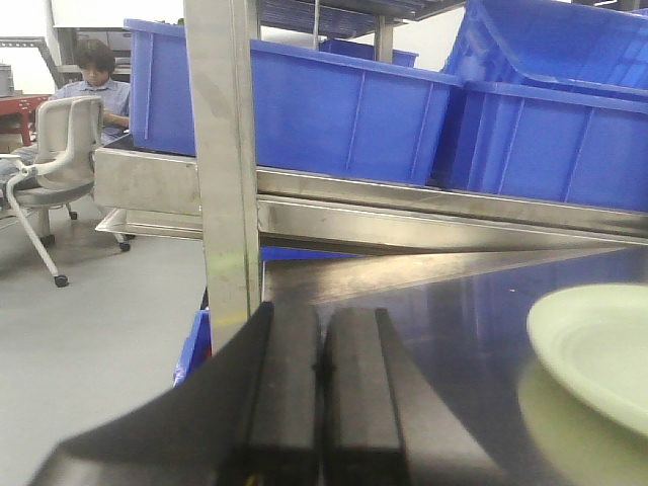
The z-distance from the camera to point column 124, row 210 is 63.2 cm.
From the lens, the grey floor at column 102, row 334 is about 191.3 cm away.
The picture puts point column 442, row 150 at a depth of 79.8 cm.
Looking at the plate at column 597, row 344 and point column 32, row 388, the camera sits closer to the plate at column 597, row 344.
Taking point column 487, row 356 as the reference, point column 53, row 312 is farther away by 168.8 cm.
Ranking point column 330, row 448 and point column 563, row 129 by depth, the farther comes out as point column 563, row 129.
